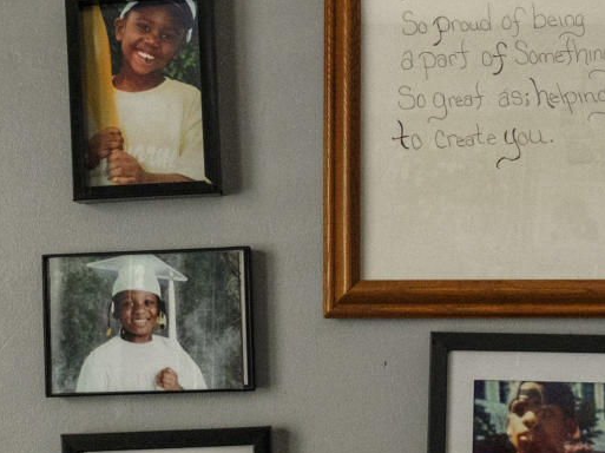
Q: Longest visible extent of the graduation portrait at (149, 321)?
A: Approx. 15.7 cm.
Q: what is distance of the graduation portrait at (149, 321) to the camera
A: Approx. 90.9 cm.
